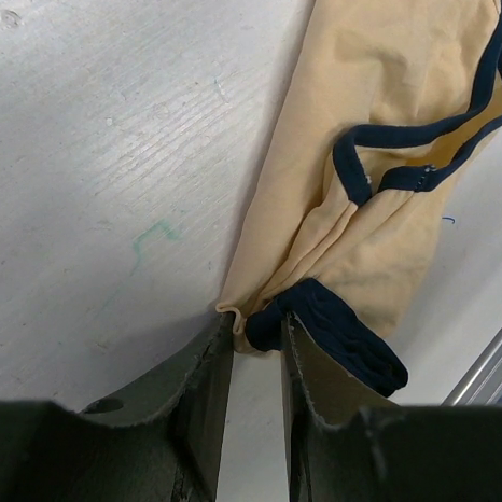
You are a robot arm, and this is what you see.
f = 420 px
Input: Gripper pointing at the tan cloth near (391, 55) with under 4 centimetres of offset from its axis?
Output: no
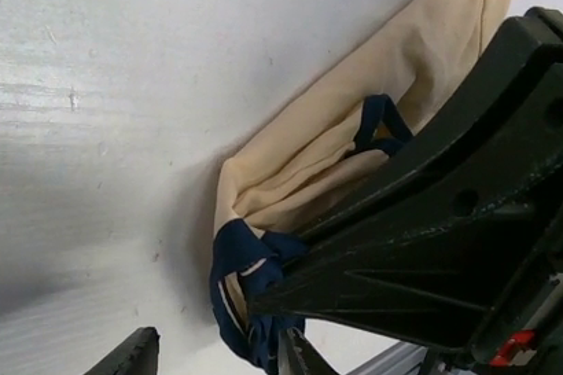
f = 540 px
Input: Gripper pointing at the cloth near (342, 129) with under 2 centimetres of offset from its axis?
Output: no
